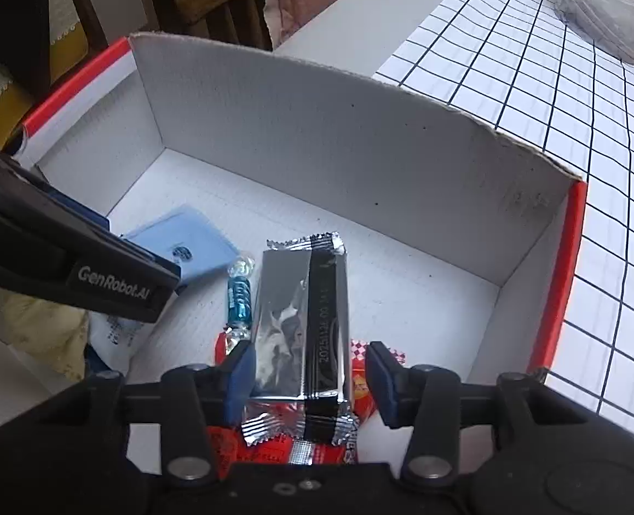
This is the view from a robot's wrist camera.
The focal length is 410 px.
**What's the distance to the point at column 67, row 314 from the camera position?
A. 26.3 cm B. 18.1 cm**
B. 18.1 cm

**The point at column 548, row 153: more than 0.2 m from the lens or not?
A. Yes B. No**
A. Yes

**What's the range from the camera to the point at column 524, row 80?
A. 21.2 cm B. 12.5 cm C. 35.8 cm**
C. 35.8 cm

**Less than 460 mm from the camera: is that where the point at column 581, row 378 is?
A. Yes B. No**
A. Yes

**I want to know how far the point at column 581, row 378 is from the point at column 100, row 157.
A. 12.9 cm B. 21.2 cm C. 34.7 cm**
C. 34.7 cm

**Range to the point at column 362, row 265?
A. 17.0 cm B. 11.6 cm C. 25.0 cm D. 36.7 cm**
C. 25.0 cm

